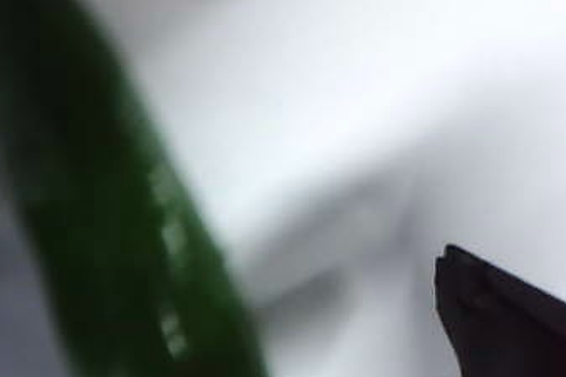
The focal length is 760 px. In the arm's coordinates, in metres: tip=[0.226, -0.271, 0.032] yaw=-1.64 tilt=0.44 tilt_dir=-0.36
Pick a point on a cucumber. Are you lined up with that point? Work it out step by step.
Cucumber: pixel (93, 204)
Spot straight below the gripper: (187, 275)
Gap right in the image ≈ -0.017 m
Gap up in the image ≈ 0.014 m
Image right, in the arm's axes = (cos(yaw), sin(yaw)) = (cos(-1.64), sin(-1.64)) = (-0.069, -0.998)
Image up, in the arm's axes = (-sin(yaw), cos(yaw)) = (0.998, -0.069)
Move = gap right · image right + gap up · image up = -0.017 · (-0.069, -0.998) + 0.014 · (0.998, -0.069) = (0.015, 0.016) m
Target = tip + move = (0.226, -0.271) + (0.015, 0.016) = (0.241, -0.255) m
Distance to move = √(0.015² + 0.016²) = 0.022 m
Lined up (within 0.02 m)? 0.022 ≥ 0.02, so no
